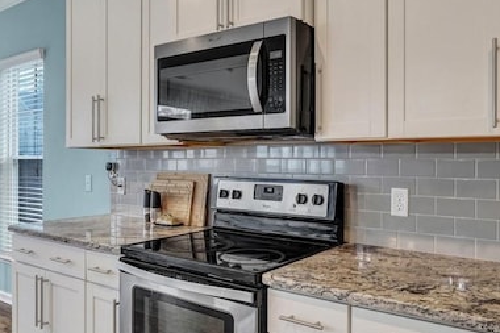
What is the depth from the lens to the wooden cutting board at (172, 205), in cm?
249.8
